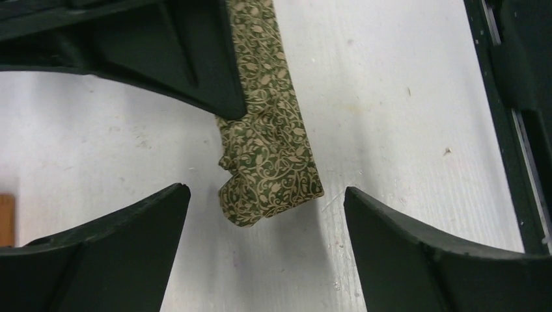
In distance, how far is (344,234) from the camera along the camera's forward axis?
19.0 cm

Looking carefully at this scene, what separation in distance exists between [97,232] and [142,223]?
0.061 feet

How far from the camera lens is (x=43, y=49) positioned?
10.3 centimetres

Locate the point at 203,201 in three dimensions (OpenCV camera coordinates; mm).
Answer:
(-49, 29, 193)

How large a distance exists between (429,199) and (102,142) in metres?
0.234

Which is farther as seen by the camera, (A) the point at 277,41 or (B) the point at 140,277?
(A) the point at 277,41

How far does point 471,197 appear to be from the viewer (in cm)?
19.3

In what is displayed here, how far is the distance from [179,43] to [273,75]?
0.085m

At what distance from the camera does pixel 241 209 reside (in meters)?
0.161

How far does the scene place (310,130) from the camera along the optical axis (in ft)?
0.660

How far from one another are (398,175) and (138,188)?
181mm

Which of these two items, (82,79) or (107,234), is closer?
(107,234)

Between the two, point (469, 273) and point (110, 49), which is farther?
point (110, 49)

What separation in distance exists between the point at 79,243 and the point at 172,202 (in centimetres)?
5.7

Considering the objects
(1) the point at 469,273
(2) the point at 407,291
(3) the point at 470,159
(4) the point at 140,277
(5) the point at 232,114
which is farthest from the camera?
(3) the point at 470,159

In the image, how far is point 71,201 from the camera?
0.637 ft

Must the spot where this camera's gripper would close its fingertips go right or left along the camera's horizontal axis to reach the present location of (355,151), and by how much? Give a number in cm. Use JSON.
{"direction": "right", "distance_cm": 6.2}

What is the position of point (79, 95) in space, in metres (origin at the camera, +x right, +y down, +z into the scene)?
(-0.145, -0.048, 0.206)

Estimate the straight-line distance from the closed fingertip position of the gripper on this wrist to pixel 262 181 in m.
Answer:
0.010

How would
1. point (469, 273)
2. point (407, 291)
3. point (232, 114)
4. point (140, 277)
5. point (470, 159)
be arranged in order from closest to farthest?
point (469, 273)
point (407, 291)
point (140, 277)
point (232, 114)
point (470, 159)

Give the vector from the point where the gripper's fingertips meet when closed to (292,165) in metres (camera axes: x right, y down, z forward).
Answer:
(0.016, -0.013, 0.017)

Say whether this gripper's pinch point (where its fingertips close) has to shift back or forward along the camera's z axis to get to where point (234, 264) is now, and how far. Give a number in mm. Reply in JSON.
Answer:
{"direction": "forward", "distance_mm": 37}

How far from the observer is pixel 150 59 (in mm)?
123

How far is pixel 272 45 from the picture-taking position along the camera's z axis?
204 mm

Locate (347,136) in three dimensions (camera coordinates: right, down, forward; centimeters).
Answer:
(5.2, -1.6, 20.0)

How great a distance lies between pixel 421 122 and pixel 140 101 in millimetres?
205

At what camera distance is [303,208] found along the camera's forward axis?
19.2 cm
